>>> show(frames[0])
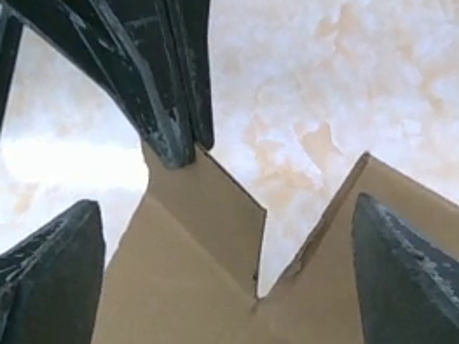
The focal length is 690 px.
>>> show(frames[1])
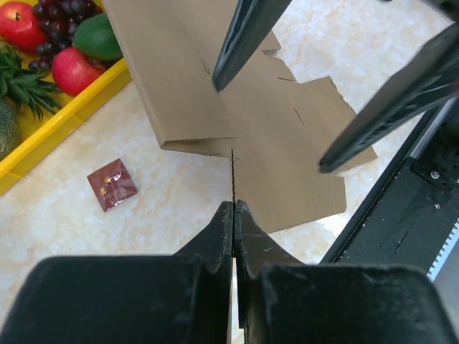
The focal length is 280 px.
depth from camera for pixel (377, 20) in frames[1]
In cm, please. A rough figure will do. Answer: 56 cm
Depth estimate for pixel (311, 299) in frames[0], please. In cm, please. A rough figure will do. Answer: 20 cm
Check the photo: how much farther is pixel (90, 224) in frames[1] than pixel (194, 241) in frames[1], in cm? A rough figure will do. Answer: 34 cm
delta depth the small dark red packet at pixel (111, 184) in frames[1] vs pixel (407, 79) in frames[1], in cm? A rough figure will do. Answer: 35 cm
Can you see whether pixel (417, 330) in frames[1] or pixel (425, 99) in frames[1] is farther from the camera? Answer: pixel (425, 99) in frames[1]
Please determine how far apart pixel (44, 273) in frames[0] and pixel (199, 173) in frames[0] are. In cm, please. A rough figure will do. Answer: 10 cm
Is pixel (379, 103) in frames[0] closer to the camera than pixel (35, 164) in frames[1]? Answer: nope
